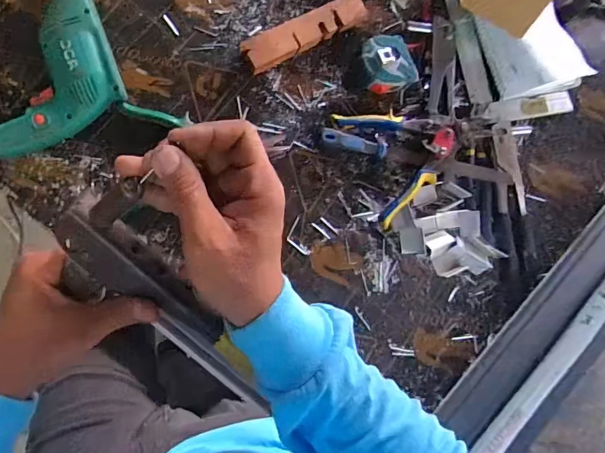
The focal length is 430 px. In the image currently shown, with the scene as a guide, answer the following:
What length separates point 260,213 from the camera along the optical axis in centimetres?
27.6

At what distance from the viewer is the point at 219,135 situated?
0.874ft

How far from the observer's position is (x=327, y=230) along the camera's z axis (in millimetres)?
638

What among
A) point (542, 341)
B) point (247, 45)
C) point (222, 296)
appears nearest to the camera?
point (222, 296)

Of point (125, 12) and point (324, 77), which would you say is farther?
point (324, 77)

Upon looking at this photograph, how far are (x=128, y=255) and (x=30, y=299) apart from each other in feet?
0.274

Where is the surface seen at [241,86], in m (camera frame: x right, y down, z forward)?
(-0.089, -0.204, 0.609)

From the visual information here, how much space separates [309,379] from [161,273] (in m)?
0.127

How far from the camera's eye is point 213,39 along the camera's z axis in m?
0.601

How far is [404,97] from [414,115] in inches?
1.27

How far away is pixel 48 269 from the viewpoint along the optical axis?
1.008 feet

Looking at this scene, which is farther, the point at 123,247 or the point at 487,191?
the point at 487,191

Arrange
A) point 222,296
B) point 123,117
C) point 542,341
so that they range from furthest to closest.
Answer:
point 542,341, point 123,117, point 222,296

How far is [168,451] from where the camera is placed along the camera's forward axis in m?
0.449

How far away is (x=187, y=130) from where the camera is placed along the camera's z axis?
0.261 meters

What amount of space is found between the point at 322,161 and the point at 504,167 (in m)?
0.283

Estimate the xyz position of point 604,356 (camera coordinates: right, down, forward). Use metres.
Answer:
(0.467, 0.199, 0.760)

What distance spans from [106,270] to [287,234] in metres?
0.343

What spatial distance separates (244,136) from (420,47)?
1.729 feet

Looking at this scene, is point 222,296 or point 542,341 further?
point 542,341

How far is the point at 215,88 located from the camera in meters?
0.601

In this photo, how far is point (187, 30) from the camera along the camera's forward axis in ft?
1.943

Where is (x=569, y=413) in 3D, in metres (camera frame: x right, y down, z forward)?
(0.384, 0.269, 0.709)
